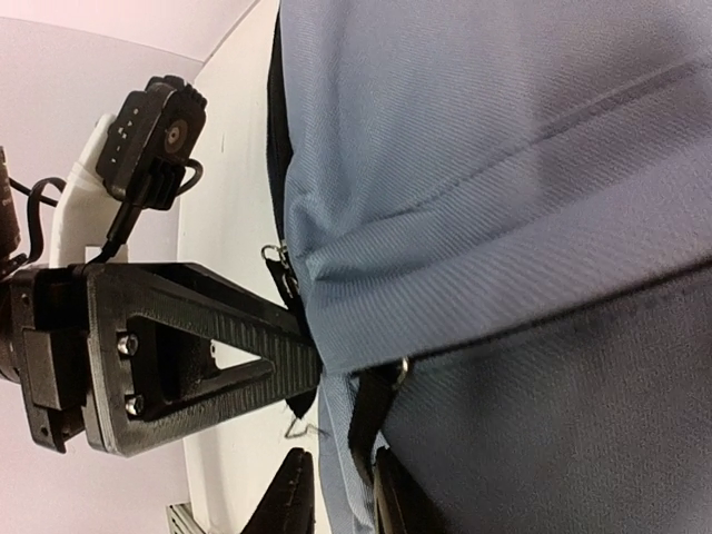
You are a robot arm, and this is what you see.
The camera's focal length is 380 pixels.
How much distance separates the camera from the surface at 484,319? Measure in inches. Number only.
3.1
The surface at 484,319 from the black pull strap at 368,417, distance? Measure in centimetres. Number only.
4.4
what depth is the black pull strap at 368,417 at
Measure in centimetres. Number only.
10.0
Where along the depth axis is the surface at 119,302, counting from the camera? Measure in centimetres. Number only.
10.7
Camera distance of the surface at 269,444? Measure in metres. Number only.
0.306
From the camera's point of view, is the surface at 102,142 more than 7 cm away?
yes
